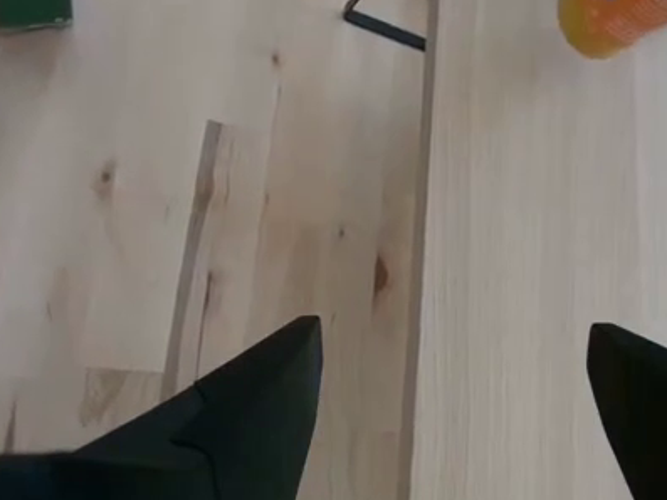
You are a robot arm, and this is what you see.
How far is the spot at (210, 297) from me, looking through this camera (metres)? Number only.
0.358
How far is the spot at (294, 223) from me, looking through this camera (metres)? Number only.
0.386
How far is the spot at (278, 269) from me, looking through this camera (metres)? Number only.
0.377
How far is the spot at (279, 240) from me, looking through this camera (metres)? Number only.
0.381
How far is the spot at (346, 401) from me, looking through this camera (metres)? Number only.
0.377
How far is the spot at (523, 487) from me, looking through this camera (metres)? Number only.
0.245
